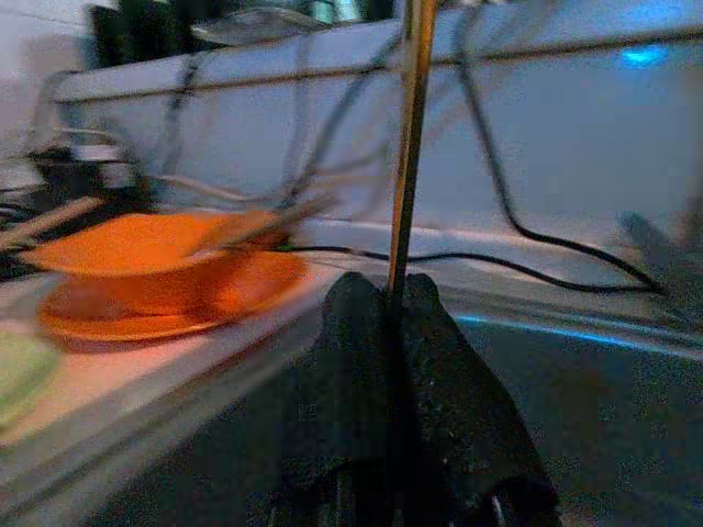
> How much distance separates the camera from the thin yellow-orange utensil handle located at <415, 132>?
Approximately 0.071 m
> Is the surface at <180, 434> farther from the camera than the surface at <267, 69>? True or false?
False
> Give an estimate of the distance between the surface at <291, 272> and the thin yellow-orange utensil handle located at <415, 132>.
Approximately 0.325 m
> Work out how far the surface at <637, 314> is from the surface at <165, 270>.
Approximately 0.333 m
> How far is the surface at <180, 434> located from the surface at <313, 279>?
Approximately 0.208 m
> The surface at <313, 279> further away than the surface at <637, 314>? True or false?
True
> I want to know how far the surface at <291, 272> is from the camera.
Approximately 0.388 m
